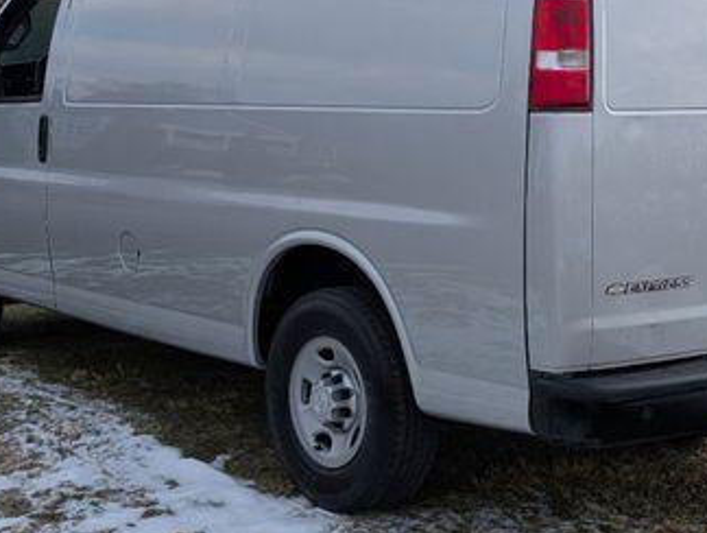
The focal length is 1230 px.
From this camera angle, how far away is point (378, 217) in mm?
4100

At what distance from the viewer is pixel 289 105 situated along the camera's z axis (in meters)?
4.49

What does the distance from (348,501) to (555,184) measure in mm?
1450

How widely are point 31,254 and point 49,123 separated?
2.27ft

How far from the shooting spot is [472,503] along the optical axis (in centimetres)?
451

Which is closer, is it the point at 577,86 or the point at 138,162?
the point at 577,86

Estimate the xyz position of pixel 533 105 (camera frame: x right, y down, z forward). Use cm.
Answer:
(53, -47, 356)

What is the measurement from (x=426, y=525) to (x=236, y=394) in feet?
6.29

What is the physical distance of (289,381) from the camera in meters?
4.58

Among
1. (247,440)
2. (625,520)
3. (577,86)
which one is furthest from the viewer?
(247,440)

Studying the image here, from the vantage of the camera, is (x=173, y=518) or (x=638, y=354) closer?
(x=638, y=354)

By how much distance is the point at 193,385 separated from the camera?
6.19 meters

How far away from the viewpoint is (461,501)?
14.9 ft

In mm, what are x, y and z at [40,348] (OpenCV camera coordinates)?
(-1777, 462, 7148)

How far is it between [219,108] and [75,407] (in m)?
1.75

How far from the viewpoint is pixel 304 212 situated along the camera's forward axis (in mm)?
4411

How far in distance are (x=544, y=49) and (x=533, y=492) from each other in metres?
1.82

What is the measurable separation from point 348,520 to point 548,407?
1.05 m

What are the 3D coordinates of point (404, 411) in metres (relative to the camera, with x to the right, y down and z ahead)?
(0.17, 0.48, 4.13)

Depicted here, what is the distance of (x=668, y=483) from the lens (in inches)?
187

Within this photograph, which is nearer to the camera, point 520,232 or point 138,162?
point 520,232

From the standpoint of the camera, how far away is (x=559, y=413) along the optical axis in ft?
11.8

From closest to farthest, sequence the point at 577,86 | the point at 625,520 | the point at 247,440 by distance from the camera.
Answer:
1. the point at 577,86
2. the point at 625,520
3. the point at 247,440
